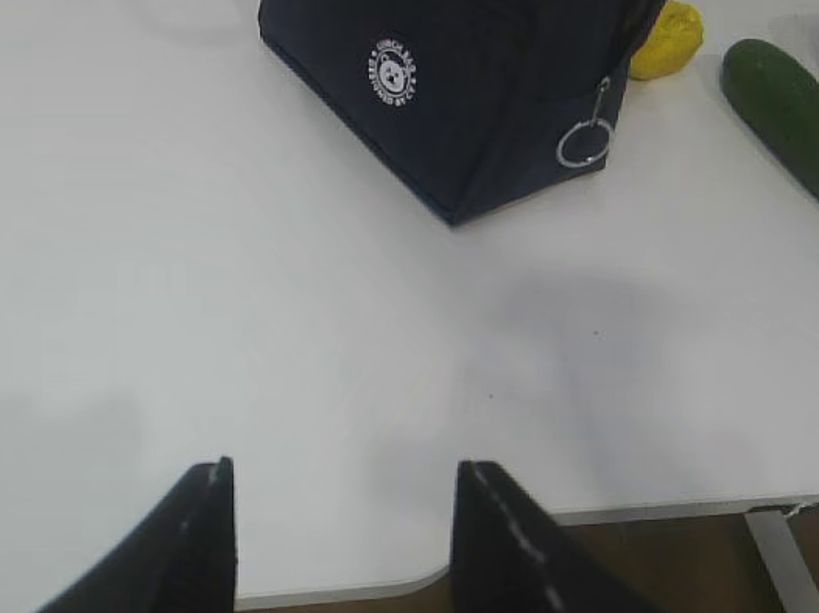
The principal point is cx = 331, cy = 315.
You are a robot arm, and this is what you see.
If the gripper had to move its fingertip point to the round white emblem, what x, y, z displacement in centimeters along the camera axes (x right, y down, z forward) would that be?
(2.8, -15.8, 27.3)
